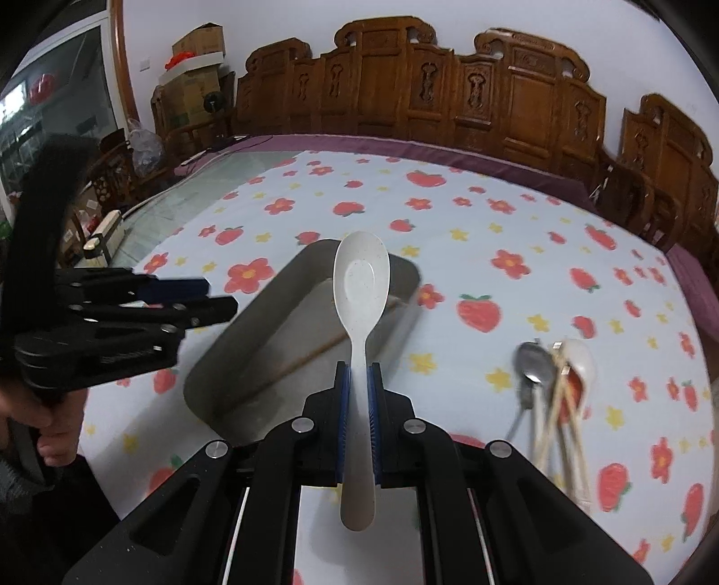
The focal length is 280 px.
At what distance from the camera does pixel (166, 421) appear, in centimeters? It's 20 cm away.
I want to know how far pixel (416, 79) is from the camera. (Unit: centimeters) Close to 93 cm.
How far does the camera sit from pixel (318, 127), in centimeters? Somewhere near 127 cm.
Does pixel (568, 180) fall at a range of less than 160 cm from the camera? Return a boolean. True
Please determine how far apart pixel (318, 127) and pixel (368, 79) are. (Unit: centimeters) Straight line: 38 cm.
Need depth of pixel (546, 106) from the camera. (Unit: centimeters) It's roughly 72 cm from the lens.
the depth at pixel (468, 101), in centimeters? I'd say 88 cm.
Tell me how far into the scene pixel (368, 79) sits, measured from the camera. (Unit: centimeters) 102 cm, roughly.
